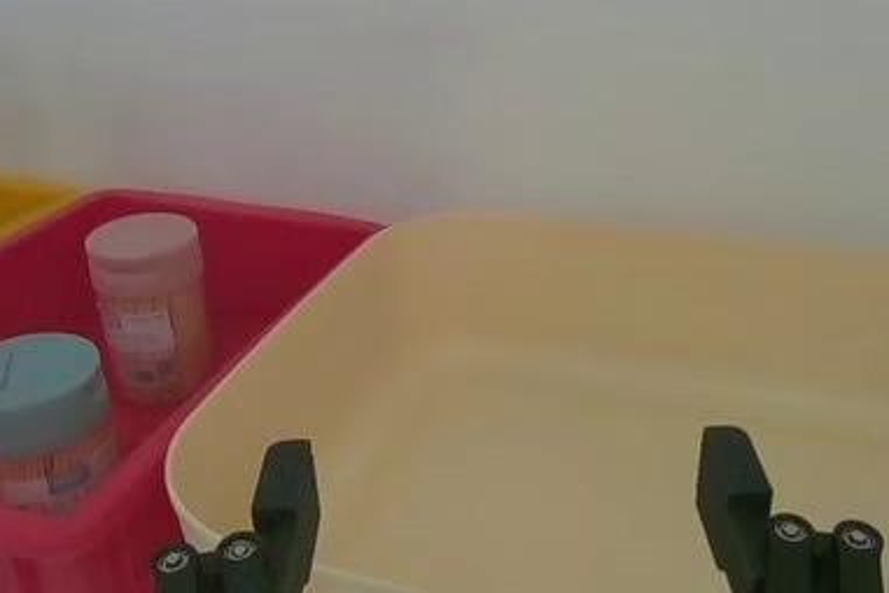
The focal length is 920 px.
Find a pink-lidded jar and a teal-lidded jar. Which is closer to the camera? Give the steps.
Pink-lidded jar: at (148, 253), depth ≈ 40.7 cm
Teal-lidded jar: at (29, 398), depth ≈ 30.4 cm
Compare the depths: 30.4 < 40.7
Closer: teal-lidded jar
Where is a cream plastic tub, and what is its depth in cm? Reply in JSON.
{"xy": [500, 381], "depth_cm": 46.5}
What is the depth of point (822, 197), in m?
0.440
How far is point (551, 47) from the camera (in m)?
0.445
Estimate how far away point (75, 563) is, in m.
0.268
